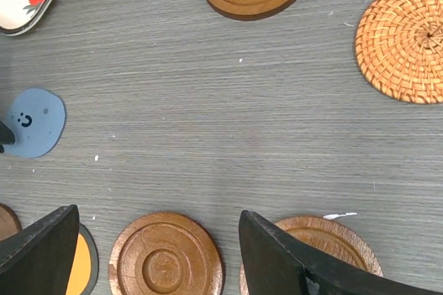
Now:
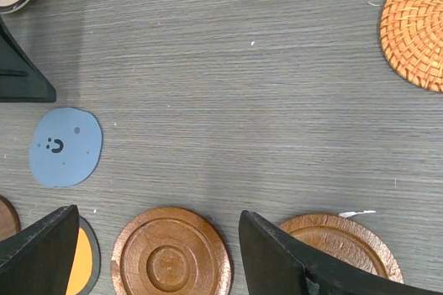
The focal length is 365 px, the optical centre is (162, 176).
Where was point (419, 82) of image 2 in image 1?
[392, 94]
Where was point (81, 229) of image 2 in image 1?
[81, 235]
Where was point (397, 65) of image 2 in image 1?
[371, 79]
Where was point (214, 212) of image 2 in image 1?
[206, 217]
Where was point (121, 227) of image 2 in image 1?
[118, 232]
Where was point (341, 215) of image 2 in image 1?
[325, 217]
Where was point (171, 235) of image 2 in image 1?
[166, 239]
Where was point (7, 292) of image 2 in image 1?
on the gripper
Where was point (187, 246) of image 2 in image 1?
[180, 249]
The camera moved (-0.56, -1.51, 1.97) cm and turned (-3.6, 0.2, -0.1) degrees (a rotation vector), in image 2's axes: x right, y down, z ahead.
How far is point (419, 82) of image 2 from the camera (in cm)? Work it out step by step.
In image 1: (392, 94)
Lens distortion: small
Without the rotation = (392, 94) rotated by (3.6, -0.2, 0.1) degrees = (394, 70)
Disparity in x = 394 − 419 = -25 px
Pixels from centre = 394 − 162 = 232 px
Depth = (focal length × move right − pixels from centre × move ahead) ÷ disparity = (365 × (-0.56) − 232 × 1.97) ÷ (-25) = (-204.4 − 457.04) ÷ (-25) = -661.44 ÷ (-25) = 26.5 cm
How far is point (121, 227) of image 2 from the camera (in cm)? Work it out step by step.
In image 1: (118, 232)
Lens distortion: small
Without the rotation = (118, 232) rotated by (3.6, -0.2, 0.1) degrees = (117, 209)
Disparity in y = 209 − 227 = -18 px
Pixels from centre = 209 − 176 = 33 px
Depth = (focal length × move down − pixels from centre × move ahead) ÷ disparity = (365 × (-1.51) − 33 × 1.97) ÷ (-18) = (-551.15 − 65.01) ÷ (-18) = -616.16 ÷ (-18) = 34.2 cm
